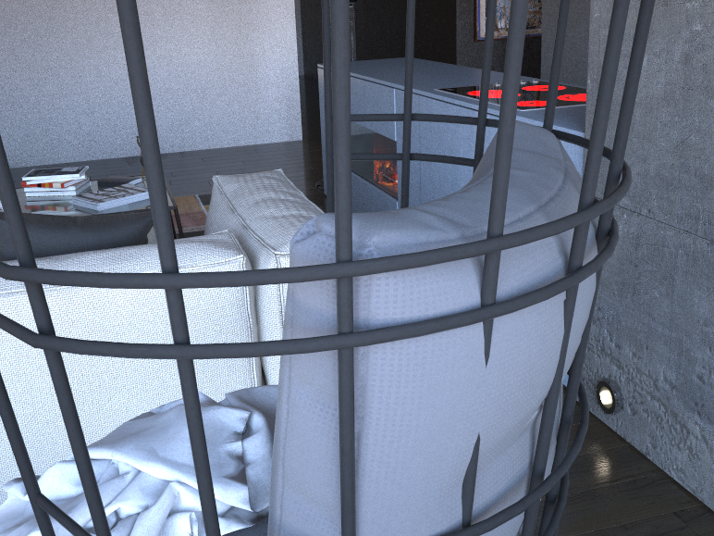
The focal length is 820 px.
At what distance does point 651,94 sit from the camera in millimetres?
2042

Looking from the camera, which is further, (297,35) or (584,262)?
(297,35)

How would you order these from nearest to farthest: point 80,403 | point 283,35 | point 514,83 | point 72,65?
point 514,83
point 80,403
point 72,65
point 283,35

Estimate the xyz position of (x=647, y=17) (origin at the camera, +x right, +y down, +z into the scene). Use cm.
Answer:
(26, -23, 74)

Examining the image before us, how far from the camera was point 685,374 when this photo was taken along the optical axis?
6.82 ft

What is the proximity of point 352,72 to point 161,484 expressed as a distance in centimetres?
372

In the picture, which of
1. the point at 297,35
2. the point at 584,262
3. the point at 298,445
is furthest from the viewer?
the point at 297,35

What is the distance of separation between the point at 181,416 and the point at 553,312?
50 centimetres

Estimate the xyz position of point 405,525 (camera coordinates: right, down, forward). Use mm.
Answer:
(40, 213, 691)

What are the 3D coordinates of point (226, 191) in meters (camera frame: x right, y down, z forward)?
(-0.45, -0.26, 2.77)

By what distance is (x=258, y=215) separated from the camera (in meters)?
2.40

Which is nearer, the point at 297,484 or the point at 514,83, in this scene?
the point at 514,83

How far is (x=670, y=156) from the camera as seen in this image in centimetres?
201

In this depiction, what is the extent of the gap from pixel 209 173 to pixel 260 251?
13.4 feet

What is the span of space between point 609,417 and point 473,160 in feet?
5.00

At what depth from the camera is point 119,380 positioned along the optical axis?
78.0 inches

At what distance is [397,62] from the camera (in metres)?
4.86

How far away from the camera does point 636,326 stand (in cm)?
224

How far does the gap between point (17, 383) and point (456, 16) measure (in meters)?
6.32

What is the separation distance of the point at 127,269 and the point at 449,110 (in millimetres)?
1682

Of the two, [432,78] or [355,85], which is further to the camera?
[355,85]

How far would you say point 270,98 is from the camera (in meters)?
7.13

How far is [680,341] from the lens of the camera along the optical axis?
6.82ft
